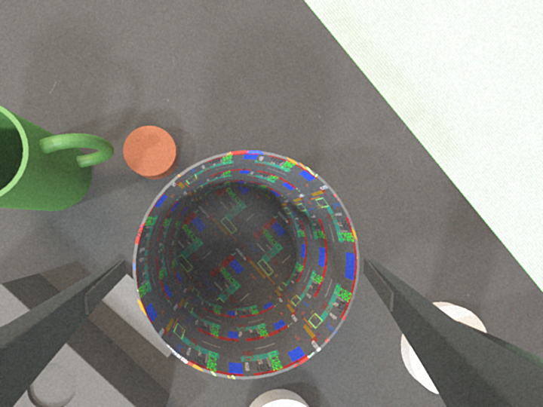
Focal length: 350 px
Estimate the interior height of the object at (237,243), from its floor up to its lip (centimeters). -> 15.4 centimetres
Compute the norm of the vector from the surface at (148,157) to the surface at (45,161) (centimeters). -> 8.6 centimetres
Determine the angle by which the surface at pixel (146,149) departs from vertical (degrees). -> 90 deg
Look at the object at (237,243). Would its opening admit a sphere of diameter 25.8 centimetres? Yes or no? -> No
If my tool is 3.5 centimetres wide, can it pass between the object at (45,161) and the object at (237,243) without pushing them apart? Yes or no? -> Yes
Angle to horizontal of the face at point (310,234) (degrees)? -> 89 deg
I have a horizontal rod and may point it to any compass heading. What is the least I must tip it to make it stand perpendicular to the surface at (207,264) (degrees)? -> 90 deg
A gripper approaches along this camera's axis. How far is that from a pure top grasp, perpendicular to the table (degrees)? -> 9 deg
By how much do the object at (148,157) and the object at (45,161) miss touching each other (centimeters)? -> 1.1 centimetres
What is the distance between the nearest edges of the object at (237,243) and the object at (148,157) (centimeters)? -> 3.7 centimetres
